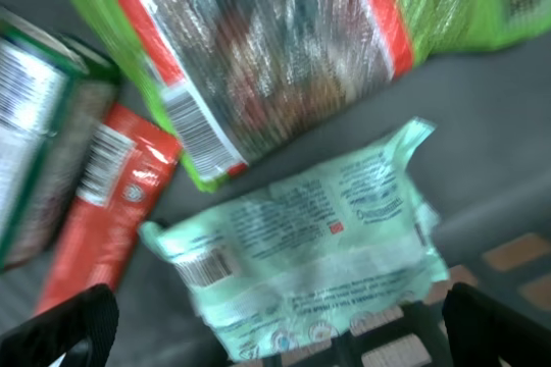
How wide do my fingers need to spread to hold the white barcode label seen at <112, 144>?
15 millimeters.
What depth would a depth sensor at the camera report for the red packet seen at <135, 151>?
142 millimeters.
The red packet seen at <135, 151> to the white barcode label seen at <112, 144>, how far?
10 millimeters.
